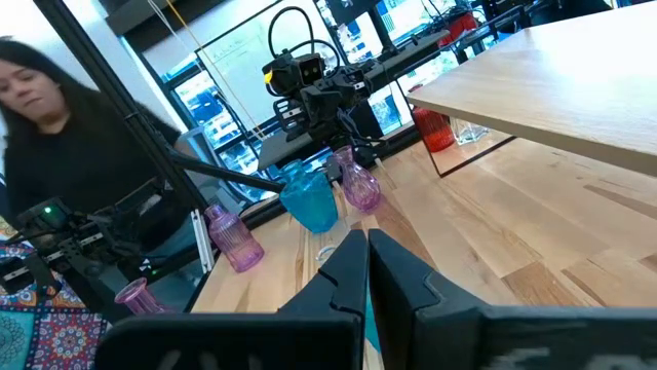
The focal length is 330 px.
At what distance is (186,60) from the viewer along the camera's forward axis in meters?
3.189

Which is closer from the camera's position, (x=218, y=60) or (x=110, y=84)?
(x=110, y=84)

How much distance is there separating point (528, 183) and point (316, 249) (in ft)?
1.055

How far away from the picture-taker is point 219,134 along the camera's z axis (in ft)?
11.338

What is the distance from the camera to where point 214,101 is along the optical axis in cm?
333.6

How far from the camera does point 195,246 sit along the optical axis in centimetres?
83.4

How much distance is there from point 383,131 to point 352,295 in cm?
112.9

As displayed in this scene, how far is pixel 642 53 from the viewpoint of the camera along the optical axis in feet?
0.732

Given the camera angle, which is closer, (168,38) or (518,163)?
(518,163)

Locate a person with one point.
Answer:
(41, 114)

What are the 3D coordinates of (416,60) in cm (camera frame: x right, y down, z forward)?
(26.7, -41.3, 109.8)

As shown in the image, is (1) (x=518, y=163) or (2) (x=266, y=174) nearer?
(1) (x=518, y=163)

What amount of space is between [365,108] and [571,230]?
2.884ft

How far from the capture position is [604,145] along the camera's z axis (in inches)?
6.34

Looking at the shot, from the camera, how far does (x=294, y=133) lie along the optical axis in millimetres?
601

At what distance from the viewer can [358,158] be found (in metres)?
0.781

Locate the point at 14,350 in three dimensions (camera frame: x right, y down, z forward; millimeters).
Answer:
(-1638, 845, 1693)

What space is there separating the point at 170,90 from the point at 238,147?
0.849m
